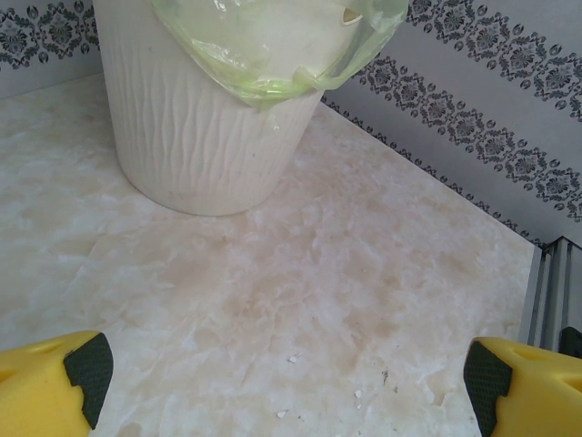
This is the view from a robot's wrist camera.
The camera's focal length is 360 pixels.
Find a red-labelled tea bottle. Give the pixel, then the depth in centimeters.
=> no red-labelled tea bottle in this image
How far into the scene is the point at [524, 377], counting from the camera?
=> approx. 7.3 cm
